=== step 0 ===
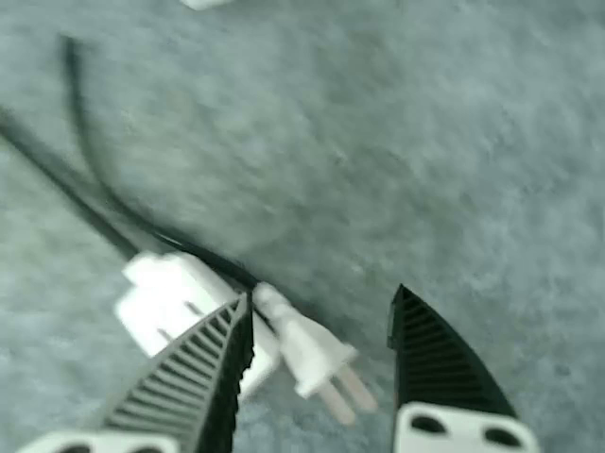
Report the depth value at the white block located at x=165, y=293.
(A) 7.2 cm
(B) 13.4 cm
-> (B) 13.4 cm
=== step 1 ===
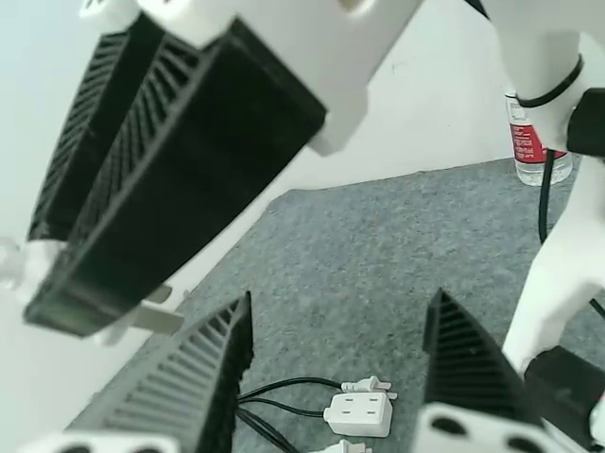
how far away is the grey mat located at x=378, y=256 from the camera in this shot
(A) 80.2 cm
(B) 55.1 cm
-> (B) 55.1 cm
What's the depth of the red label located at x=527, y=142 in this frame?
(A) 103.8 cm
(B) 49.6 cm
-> (B) 49.6 cm
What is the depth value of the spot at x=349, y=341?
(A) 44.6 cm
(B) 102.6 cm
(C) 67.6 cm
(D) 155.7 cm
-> (A) 44.6 cm
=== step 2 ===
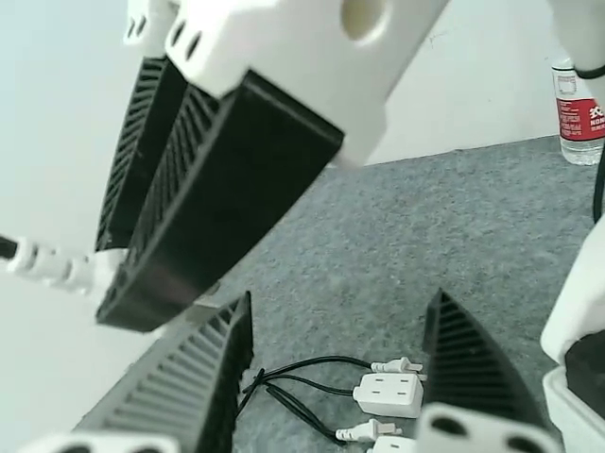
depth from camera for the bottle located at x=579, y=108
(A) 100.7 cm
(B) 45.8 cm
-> (B) 45.8 cm
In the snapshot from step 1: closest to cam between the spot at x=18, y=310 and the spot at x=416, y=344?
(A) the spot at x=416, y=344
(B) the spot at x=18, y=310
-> (A) the spot at x=416, y=344
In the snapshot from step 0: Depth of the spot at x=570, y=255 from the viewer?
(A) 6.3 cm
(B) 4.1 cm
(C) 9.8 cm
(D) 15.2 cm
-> (D) 15.2 cm
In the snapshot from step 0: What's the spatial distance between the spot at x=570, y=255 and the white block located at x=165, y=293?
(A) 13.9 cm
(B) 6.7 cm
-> (A) 13.9 cm
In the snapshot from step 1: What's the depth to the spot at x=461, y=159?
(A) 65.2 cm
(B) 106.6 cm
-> (A) 65.2 cm
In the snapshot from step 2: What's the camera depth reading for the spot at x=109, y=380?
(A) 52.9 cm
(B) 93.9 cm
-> (A) 52.9 cm
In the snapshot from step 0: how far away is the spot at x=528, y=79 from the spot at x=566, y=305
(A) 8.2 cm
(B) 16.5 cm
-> (A) 8.2 cm
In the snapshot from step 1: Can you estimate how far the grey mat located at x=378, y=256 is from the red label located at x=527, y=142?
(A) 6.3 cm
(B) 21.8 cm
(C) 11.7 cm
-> (B) 21.8 cm
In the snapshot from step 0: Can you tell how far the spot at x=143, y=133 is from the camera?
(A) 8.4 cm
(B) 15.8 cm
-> (B) 15.8 cm
